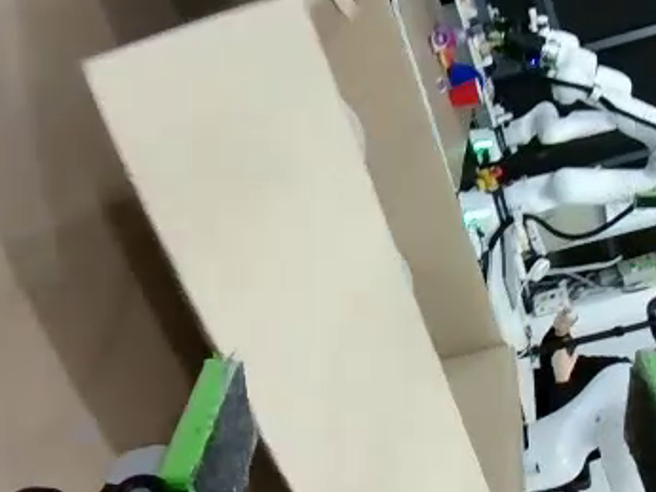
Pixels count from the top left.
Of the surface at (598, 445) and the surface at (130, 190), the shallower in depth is the surface at (130, 190).
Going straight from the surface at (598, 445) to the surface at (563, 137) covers 197 cm.
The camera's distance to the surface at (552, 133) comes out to 275 cm.
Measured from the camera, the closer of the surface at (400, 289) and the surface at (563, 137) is the surface at (400, 289).
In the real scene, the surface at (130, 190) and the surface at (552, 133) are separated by 269 cm, point to point.
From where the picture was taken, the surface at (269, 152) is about 25 cm away.
